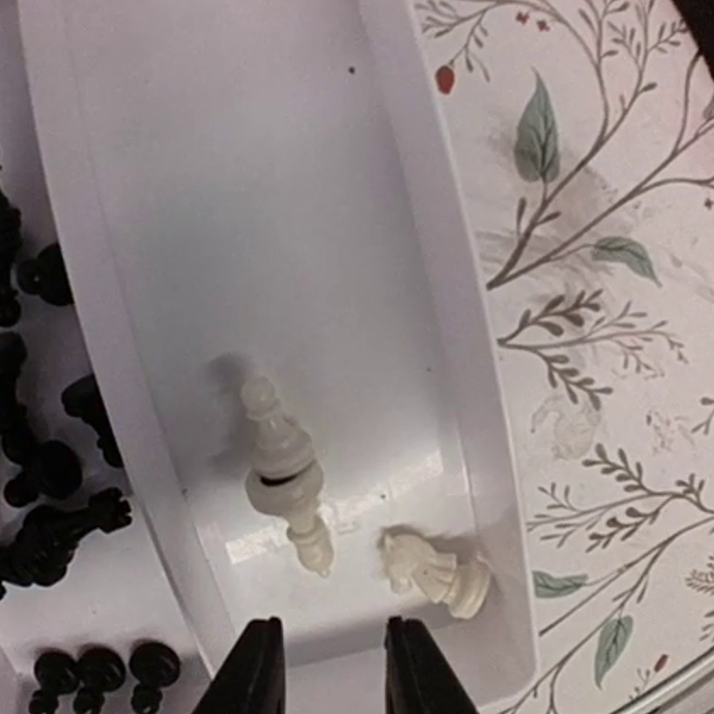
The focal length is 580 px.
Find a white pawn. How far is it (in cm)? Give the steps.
Location: (284, 484)
Edges: (247, 483), (321, 473)
Size in the image = sqrt((321 - 247)^2 + (483 - 473)^2) = 75 px
True size ≈ 1.9 cm
Distance from the camera = focal length * true size / size in the image = 580 * 1.9 / 75 = 14.7 cm
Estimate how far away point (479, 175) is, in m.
0.145
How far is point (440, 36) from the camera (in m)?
0.139
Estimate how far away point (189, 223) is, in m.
0.138
